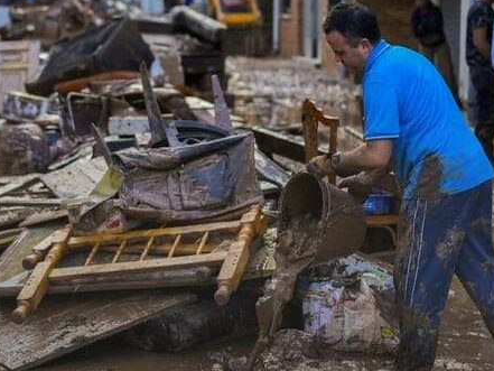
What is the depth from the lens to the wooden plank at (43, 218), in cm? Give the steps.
Edges: (19, 224), (67, 212)
Physical size parallel to the image plane ≈ 25.9 cm
Apparent size = √((67 − 19)² + (224 − 212)²) = 49 px
Focal length ≈ 1390 px
Distance = focal length × physical size ÷ apparent size = 1390 × 25.9 ÷ 49 = 734.7 cm
